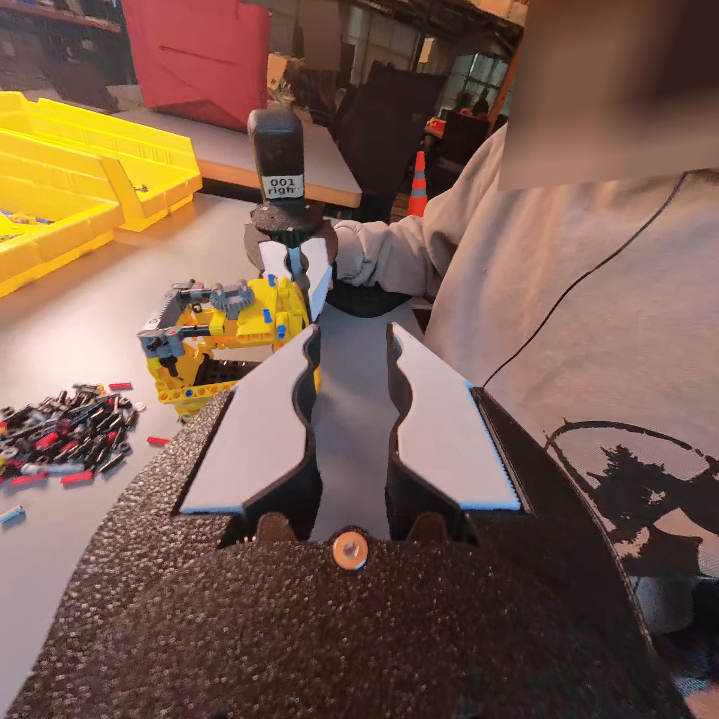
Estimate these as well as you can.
[request] How far do you reckon the surface at (61, 68) is from the surface at (485, 579)?
[reply] About 1022 millimeters.
[request] How far do you reckon the surface at (71, 443) is from the surface at (200, 214)?
[reply] About 488 millimeters.
[request] How far do you reckon the surface at (273, 124) is from the surface at (567, 488)?
[reply] About 311 millimeters.
